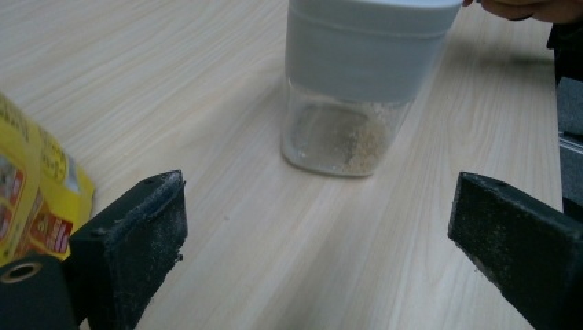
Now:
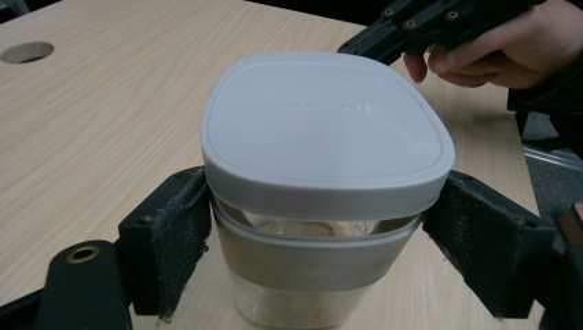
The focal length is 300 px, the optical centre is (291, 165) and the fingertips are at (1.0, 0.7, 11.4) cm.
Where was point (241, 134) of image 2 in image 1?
out of view
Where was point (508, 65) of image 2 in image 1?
out of view
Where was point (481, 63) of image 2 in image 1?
out of view
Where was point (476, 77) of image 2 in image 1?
[520, 7]
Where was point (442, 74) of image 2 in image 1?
[485, 4]
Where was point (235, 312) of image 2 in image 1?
[280, 159]
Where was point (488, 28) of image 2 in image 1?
out of view
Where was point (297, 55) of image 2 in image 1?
out of view
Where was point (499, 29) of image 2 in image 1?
out of view
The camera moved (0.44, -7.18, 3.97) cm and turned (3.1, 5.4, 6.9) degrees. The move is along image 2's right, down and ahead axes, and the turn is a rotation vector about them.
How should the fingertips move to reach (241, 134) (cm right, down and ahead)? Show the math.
Match in image 1: out of view, so can't triangulate
Depth by eye ≈ 7.4 cm
Right of the camera = (x − centre x) × depth ÷ focal length = (241 − 291) × 7.4 ÷ 300 = -1.2 cm
Down from the camera = (y − centre y) × depth ÷ focal length = (134 − 165) × 7.4 ÷ 300 = -0.8 cm
Offset = (right, down, depth) − fingertips = (-1.2, -0.8, 7.4) − (1.0, 0.7, 11.4) = (-2.2, -1.5, -4.0) cm
Would closing now pinch that exact spot? no
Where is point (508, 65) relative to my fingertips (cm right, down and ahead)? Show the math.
Match in image 1: out of view, so can't triangulate
Depth by eye ≈ 22.5 cm
Right of the camera ≈ 16.4 cm
Down from the camera ≈ -7.6 cm
Offset = (right, down, depth) − fingertips = (16.4, -7.6, 22.5) − (1.0, 0.7, 11.4) = (15.4, -8.3, 11.1) cm
Would closing now pinch that exact spot? no
